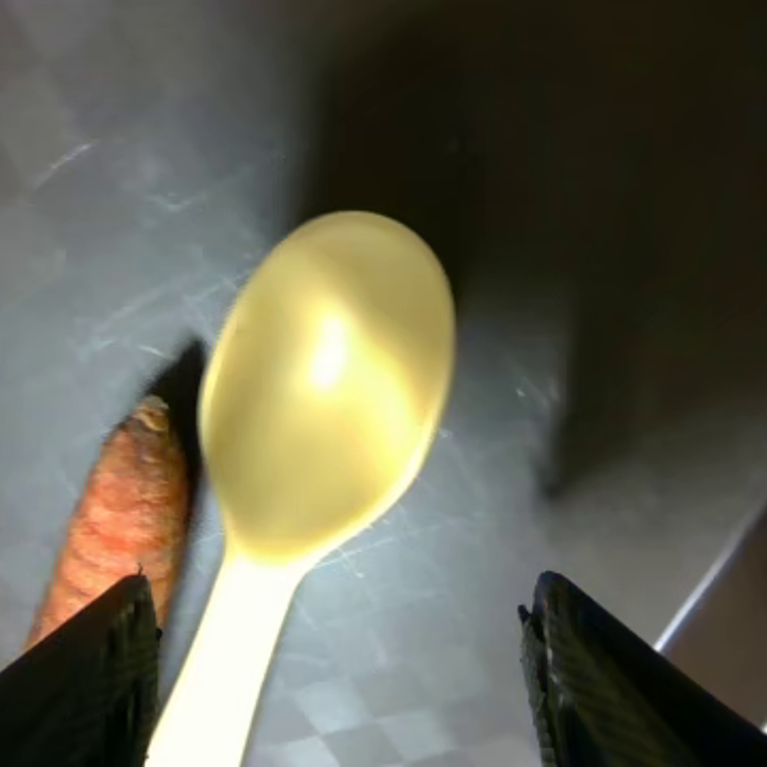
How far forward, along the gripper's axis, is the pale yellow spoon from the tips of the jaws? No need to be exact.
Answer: Approx. 6mm
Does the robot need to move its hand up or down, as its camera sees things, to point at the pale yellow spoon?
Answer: Up
